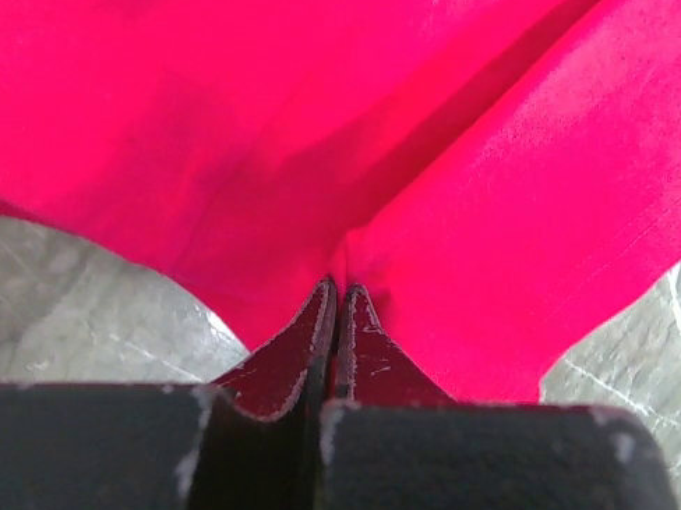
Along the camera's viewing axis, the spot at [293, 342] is 10 cm out.
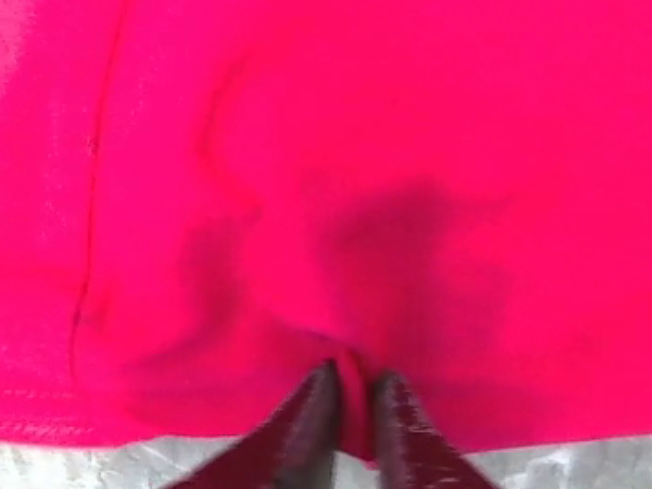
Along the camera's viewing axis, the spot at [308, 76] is 13 cm out.
